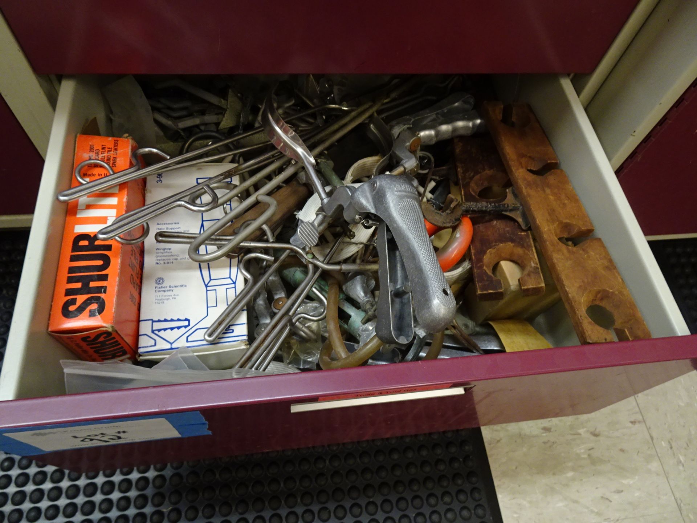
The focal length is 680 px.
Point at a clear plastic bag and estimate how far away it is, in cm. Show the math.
Location: (150, 376)
Edges: (65, 376), (297, 370)
Span in the image = √((297 - 65)² + (376 - 370)²) = 232 px
Real span ≈ 16.7 cm
Distance from the camera = focal length × real span / span in the image = 680 × 16.7 / 232 = 48.9 cm
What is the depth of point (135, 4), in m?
0.476
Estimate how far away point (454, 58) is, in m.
0.550
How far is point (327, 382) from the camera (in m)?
0.419
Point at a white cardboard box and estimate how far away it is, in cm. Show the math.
Location: (187, 281)
Edges: (178, 169), (209, 367)
Span in the image = √((209 - 178)² + (367 - 169)²) = 200 px
Real span ≈ 16.6 cm
Distance from the camera = focal length × real span / span in the image = 680 × 16.6 / 200 = 56.4 cm
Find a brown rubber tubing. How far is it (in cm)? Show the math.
Location: (338, 340)
Edges: (330, 279), (350, 366)
Span in the image = √((350 - 330)² + (366 - 279)²) = 89 px
Real span ≈ 7.3 cm
Distance from the camera = focal length × real span / span in the image = 680 × 7.3 / 89 = 55.8 cm
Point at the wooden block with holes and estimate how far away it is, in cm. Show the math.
Location: (563, 229)
Edges: (498, 102), (619, 338)
Span in the image = √((619 - 498)² + (338 - 102)²) = 265 px
Real span ≈ 22.5 cm
Distance from the camera = focal length × real span / span in the image = 680 × 22.5 / 265 = 57.7 cm
